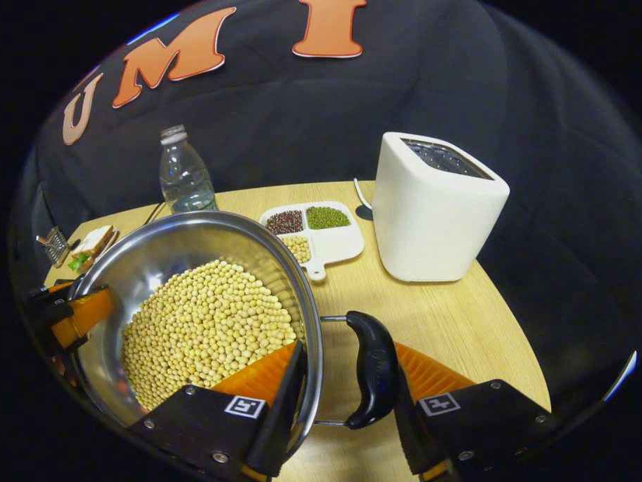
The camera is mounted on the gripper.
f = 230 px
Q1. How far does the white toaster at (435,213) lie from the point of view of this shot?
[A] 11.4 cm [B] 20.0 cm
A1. B

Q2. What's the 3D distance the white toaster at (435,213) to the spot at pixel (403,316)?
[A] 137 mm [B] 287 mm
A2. A

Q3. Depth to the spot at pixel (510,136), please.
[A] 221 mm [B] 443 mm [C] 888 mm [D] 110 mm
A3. B

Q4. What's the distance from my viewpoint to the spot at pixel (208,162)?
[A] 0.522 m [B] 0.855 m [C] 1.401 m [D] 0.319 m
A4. A

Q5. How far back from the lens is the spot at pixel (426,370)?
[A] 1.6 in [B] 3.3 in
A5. B

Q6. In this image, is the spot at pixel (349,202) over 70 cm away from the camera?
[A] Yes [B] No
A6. B

